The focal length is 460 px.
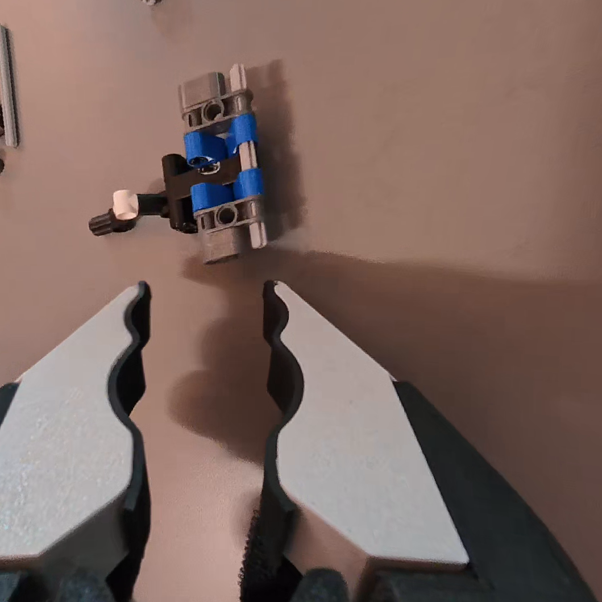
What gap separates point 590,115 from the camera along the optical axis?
13.9 centimetres

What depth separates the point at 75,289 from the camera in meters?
0.175

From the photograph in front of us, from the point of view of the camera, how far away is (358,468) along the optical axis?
0.076 metres

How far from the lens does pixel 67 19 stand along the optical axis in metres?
0.183

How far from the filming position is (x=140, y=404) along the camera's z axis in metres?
0.165

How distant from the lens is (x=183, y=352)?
0.162 metres

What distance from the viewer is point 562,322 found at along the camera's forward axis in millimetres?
137

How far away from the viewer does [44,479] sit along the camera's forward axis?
0.209ft
